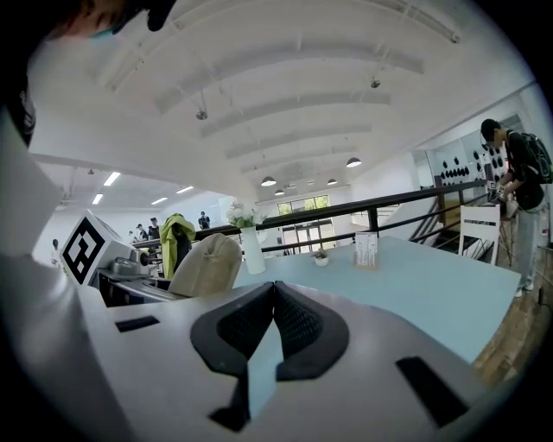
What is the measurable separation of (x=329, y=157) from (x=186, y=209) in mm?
6427

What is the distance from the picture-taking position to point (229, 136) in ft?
10.73

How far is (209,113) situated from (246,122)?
970 mm

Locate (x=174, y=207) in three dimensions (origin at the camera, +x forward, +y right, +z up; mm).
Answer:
(5007, -4625, 500)

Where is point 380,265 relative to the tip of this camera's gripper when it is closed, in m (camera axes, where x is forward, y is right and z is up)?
(0.327, 0.432, -0.139)

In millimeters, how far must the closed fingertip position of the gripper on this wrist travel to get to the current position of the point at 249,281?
505

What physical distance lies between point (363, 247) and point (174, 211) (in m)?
6.64

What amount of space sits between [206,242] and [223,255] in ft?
0.08

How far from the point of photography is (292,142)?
3933 millimetres

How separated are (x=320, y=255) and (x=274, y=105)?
11.384 ft

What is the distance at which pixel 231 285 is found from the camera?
0.404 ft

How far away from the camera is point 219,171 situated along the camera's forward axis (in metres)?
4.03

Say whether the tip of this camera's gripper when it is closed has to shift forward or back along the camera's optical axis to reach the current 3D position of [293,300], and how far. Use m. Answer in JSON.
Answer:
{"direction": "back", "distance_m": 0.028}

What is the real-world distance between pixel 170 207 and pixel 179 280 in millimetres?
6879

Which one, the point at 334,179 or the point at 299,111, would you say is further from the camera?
the point at 334,179

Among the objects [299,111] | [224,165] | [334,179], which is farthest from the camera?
[334,179]

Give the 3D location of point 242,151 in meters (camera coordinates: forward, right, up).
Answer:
(4.076, -1.160, 2.286)

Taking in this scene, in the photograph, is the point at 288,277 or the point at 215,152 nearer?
the point at 288,277

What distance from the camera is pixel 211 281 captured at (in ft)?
0.35

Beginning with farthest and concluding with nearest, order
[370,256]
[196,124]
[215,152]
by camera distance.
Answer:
[215,152]
[196,124]
[370,256]

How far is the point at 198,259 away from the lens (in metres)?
0.11

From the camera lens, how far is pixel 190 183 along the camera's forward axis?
289.1 centimetres

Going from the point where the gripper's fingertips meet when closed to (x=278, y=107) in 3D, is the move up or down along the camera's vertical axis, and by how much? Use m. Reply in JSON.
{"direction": "up", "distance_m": 2.757}

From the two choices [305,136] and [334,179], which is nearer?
[305,136]

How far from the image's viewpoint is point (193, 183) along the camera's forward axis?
3.02 m

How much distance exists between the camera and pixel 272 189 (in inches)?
244.24

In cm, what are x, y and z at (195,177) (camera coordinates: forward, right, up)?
(306.0, -214.4, 109.7)
